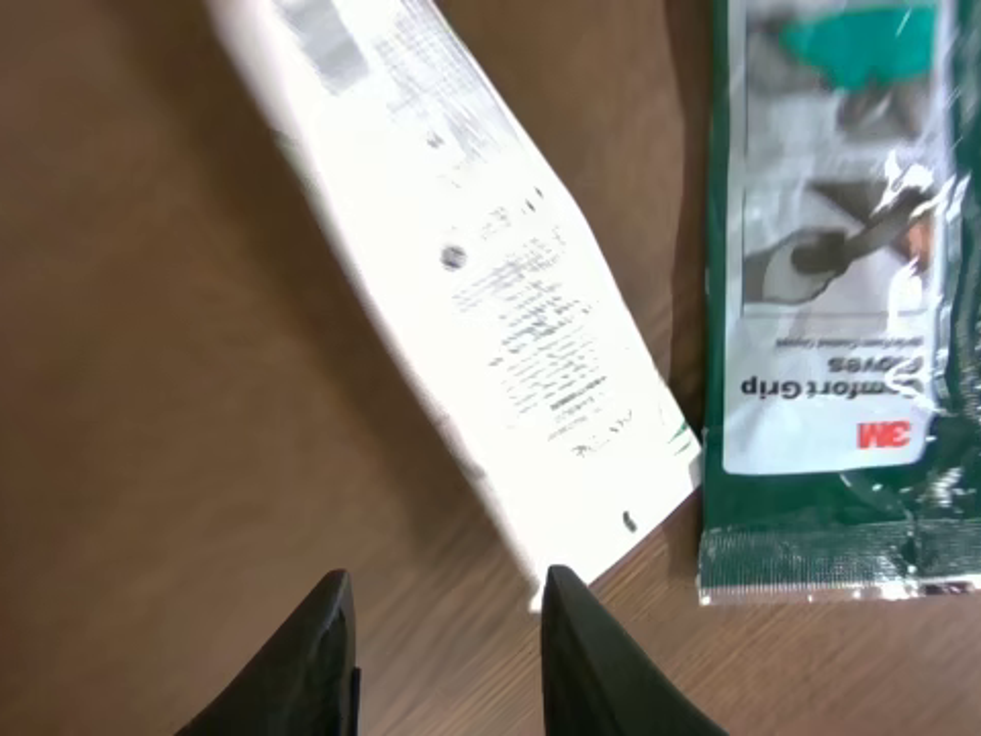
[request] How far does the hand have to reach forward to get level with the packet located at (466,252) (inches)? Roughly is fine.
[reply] 4 inches
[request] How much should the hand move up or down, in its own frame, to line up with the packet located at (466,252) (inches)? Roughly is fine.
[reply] 1 inch up
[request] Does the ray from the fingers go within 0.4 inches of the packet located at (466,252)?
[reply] no
